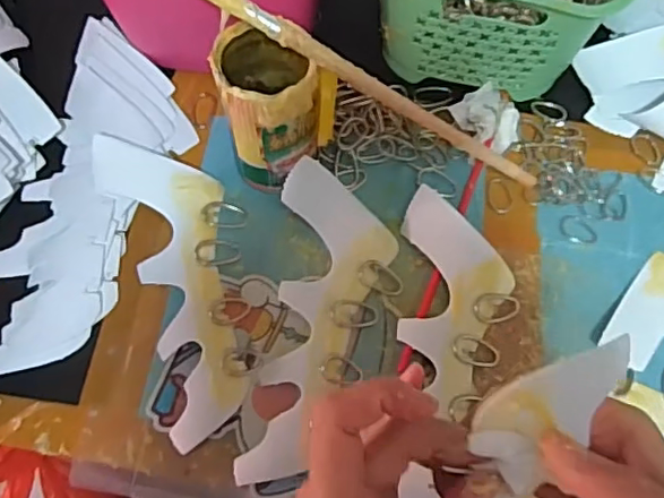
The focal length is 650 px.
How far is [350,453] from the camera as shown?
0.232 m

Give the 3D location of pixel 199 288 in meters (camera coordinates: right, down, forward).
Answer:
(-0.094, 0.028, 0.463)

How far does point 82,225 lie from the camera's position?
18.74 inches

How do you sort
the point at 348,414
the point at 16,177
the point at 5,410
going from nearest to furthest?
the point at 348,414 → the point at 5,410 → the point at 16,177

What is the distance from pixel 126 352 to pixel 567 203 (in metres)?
0.347

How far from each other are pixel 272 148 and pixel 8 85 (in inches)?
8.98

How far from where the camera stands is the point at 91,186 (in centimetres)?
48.5

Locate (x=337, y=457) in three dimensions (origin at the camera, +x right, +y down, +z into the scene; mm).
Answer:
(2, 74, 229)

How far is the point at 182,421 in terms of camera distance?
429 mm

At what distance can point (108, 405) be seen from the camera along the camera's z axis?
43.8 cm

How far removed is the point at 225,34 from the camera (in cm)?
41.3

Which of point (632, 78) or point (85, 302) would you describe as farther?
point (632, 78)

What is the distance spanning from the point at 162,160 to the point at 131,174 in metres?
0.027

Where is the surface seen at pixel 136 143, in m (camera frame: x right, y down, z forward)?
(-0.152, -0.082, 0.503)

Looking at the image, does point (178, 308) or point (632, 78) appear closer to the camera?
point (178, 308)

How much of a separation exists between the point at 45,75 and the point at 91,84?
47mm

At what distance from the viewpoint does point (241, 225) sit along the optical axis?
0.487 meters

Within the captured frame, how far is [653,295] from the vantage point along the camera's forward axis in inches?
18.61

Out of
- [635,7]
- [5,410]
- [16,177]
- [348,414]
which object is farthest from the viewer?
[635,7]

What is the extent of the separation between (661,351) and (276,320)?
0.272m

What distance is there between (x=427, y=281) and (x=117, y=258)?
0.227 m

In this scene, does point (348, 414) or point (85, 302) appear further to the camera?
point (85, 302)

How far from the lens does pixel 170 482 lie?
422 millimetres
